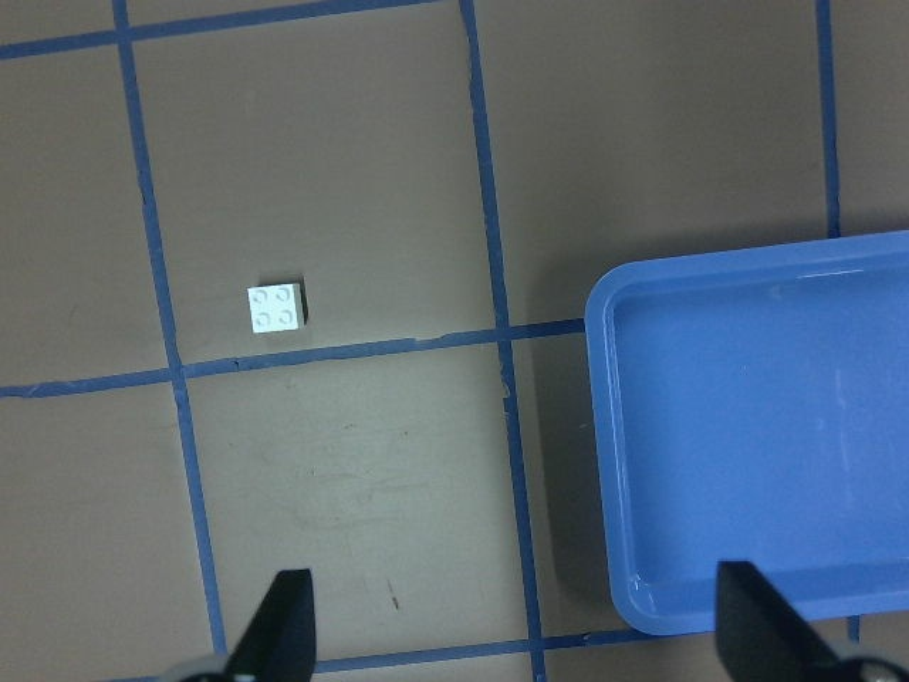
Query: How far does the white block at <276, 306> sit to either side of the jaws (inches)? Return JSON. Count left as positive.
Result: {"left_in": 5.6}
